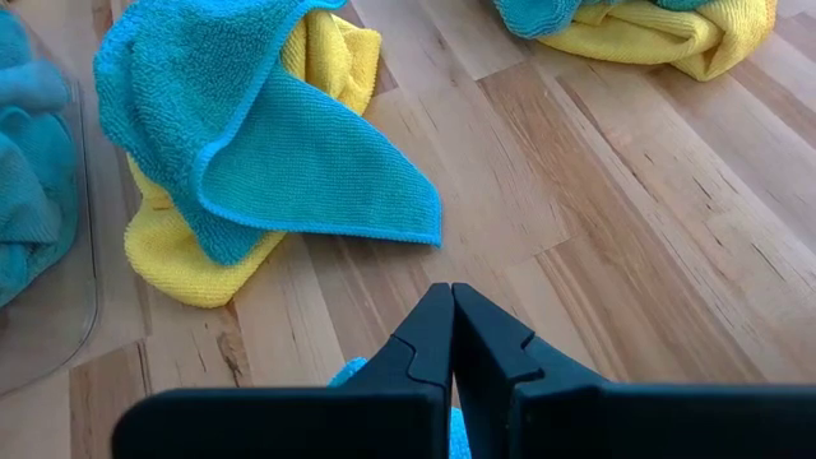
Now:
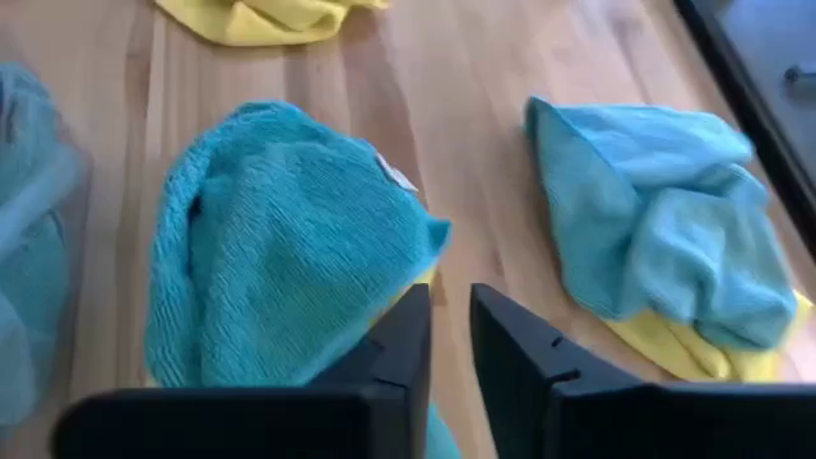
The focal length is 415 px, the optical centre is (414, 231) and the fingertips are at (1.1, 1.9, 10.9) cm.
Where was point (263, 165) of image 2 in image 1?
out of view
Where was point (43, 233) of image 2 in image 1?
[44, 121]
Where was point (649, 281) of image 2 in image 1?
out of view
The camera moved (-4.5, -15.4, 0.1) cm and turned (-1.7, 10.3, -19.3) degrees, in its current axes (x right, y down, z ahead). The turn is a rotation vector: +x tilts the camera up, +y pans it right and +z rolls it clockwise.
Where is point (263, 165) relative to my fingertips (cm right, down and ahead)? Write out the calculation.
Same point in image 1: out of view, so can't triangulate
Depth: about 20.6 cm
Right of the camera = (x - centre x) * depth / focal length = (263 - 414) * 20.6 / 415 = -7.5 cm
Down from the camera = (y - centre y) * depth / focal length = (165 - 231) * 20.6 / 415 = -3.3 cm
From the fingertips = (right, down, depth) - fingertips = (-7.5, -3.3, 20.6) - (1.1, 1.9, 10.9) = (-8.6, -5.2, 9.7) cm
Is that point where the fingertips would close? no
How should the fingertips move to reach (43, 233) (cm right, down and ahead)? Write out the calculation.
Same point in image 1: (44, 121)
Lens distortion: small
Corrected for the turn = (44, 121) rotated by (1.7, -10.3, 19.3) degrees = (-45, -71)
Disparity in y = -71 - 233 = -304 px
Pixels from centre = -71 - 231 = -302 px
Depth = (focal length * move down - pixels from centre * move ahead) / disparity = (415 * (-15.4) - (-302) * 0.1) / (-304) = (-6391 - (-30.2)) / (-304) = -6360.8 / (-304) = 20.9 cm
Right of the camera: about -18.9 cm
Down from the camera: about 0.1 cm
From the fingertips = (right, down, depth) - fingertips = (-18.9, 0.1, 20.9) - (1.1, 1.9, 10.9) = (-20.0, -1.8, 10.0) cm
Is that point where the fingertips would close? no
